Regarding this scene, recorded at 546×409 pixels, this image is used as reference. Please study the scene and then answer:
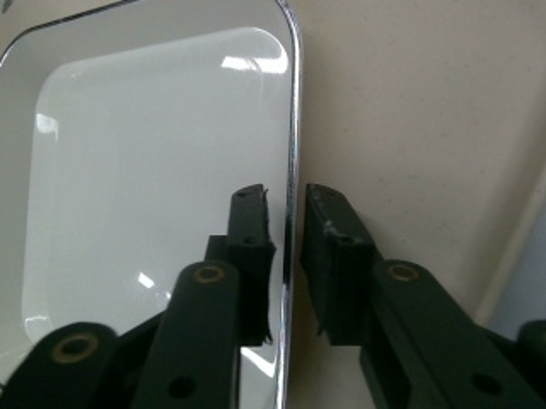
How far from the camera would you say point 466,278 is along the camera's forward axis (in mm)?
95

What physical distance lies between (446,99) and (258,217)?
61 millimetres

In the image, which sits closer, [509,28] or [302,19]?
[509,28]

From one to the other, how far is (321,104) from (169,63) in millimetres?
67

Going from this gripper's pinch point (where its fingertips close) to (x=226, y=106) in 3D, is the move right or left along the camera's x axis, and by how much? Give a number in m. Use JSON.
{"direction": "left", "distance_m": 0.023}

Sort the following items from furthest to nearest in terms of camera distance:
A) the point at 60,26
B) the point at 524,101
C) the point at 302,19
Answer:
the point at 60,26, the point at 302,19, the point at 524,101

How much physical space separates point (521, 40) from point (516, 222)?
0.046 m

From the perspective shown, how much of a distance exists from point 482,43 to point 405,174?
3.9 centimetres

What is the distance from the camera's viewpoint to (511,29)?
0.309 ft

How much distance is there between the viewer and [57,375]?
50mm

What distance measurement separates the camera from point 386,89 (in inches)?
4.23

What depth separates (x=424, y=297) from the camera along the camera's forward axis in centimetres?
6.4

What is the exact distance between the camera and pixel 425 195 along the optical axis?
0.333ft

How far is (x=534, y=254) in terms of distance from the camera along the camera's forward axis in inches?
3.66

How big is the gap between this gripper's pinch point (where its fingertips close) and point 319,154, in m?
0.024

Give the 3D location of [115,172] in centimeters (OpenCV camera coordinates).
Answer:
(-6.7, -1.3, 15.5)

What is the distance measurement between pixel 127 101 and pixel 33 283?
0.335 ft

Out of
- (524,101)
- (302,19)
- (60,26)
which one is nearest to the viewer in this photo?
(524,101)

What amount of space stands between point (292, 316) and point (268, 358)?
15 mm

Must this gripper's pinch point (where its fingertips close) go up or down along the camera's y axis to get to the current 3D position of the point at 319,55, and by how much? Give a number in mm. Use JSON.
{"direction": "up", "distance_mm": 53}

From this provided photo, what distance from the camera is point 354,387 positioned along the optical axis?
0.108 meters

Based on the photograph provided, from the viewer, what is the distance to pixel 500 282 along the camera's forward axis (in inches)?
3.66

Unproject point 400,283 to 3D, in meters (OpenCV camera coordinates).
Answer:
(0.023, 0.014, 0.068)

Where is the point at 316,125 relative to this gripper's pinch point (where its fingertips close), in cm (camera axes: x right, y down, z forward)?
(0.8, -3.1, 0.4)

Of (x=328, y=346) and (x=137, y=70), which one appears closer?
(x=328, y=346)

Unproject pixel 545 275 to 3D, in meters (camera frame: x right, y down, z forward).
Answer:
(0.067, 0.017, 0.092)
